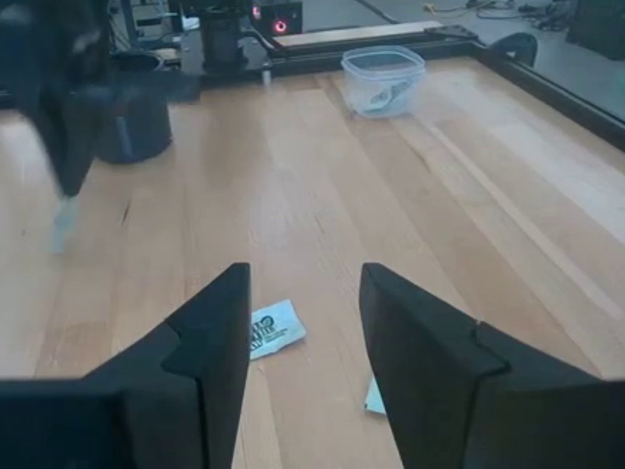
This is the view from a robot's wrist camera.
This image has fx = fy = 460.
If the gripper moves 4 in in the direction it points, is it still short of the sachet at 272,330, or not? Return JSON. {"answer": true}
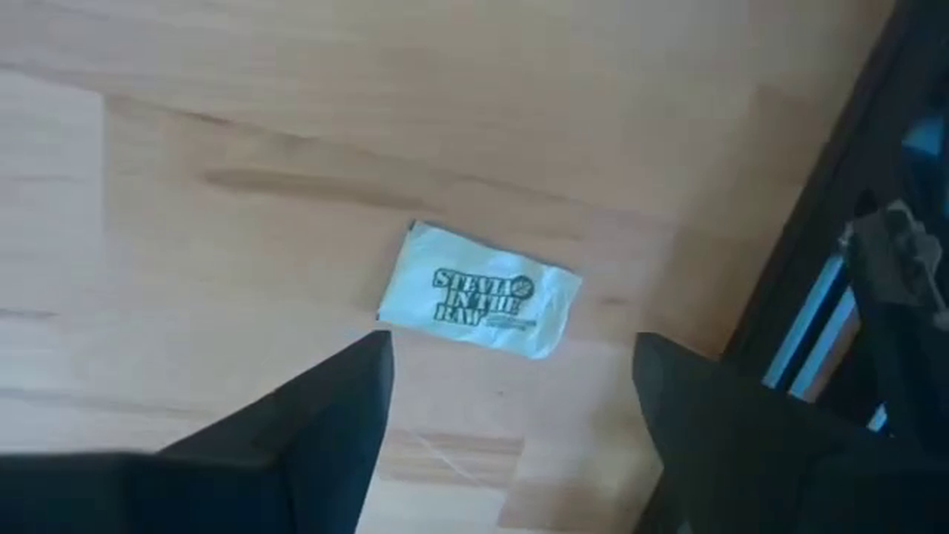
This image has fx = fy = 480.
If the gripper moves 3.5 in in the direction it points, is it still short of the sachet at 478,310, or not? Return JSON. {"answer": false}
